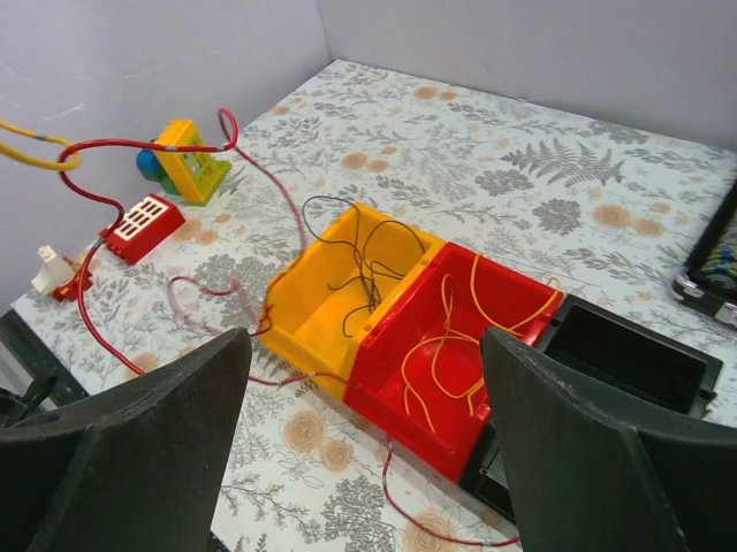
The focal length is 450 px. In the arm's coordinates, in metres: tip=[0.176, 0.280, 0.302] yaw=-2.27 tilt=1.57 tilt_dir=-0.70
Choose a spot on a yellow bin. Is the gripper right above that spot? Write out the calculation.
Yellow bin: pixel (294, 316)
Where the gripper would land: (430, 528)
Offset right in the picture ≈ -0.129 m
Offset up in the picture ≈ 0.204 m
Picture right, in the arm's axes = (cos(yaw), sin(yaw)) = (cos(-2.27), sin(-2.27)) = (-0.644, -0.765)
Picture up, in the arm's axes = (-sin(yaw), cos(yaw)) = (0.765, -0.644)
Move = offset right · picture right + offset up · picture up = -0.129 · (-0.644, -0.765) + 0.204 · (0.765, -0.644) = (0.239, -0.033) m
Goal = tip + move = (0.176, 0.280) + (0.239, -0.033) = (0.415, 0.247) m
Distance to move = √(0.239² + (-0.033)²) = 0.241 m
Lined up (within 0.02 m)? 0.241 ≥ 0.02, so no
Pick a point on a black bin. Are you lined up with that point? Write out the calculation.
Black bin: pixel (628, 345)
Where the gripper would land: (430, 528)
Offset right in the picture ≈ 0.176 m
Offset up in the picture ≈ 0.117 m
Picture right, in the arm's axes = (cos(yaw), sin(yaw)) = (cos(-2.27), sin(-2.27)) = (-0.644, -0.765)
Picture up, in the arm's axes = (-sin(yaw), cos(yaw)) = (0.765, -0.644)
Move = offset right · picture right + offset up · picture up = 0.176 · (-0.644, -0.765) + 0.117 · (0.765, -0.644) = (-0.024, -0.210) m
Goal = tip + move = (0.176, 0.280) + (-0.024, -0.210) = (0.152, 0.070) m
Distance to move = √((-0.024)² + (-0.210)²) = 0.211 m
Lined up (within 0.02 m)? 0.211 ≥ 0.02, so no
